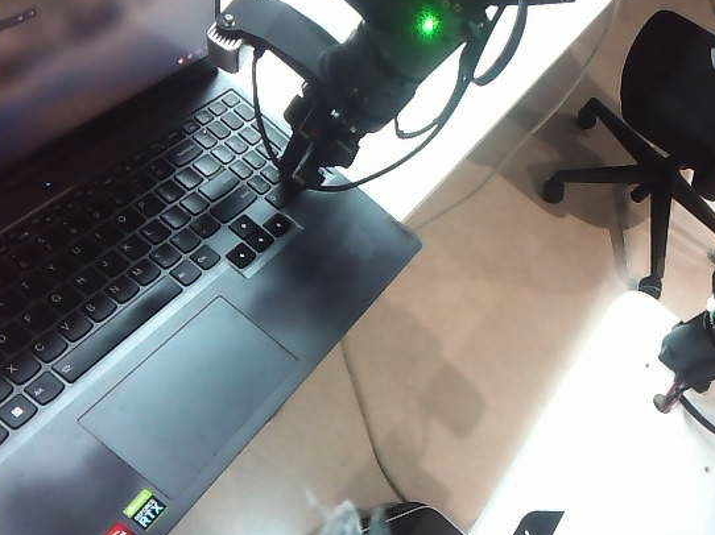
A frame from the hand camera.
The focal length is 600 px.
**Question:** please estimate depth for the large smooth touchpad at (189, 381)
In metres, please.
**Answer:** About 0.399 m.

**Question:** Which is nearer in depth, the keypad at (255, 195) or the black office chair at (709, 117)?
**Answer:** The keypad.

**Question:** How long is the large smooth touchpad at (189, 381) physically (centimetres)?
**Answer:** About 11.8 cm.

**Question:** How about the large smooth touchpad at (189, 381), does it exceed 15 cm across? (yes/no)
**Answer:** No.

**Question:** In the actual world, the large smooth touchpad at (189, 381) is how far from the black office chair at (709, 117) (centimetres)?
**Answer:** About 143.0 cm.

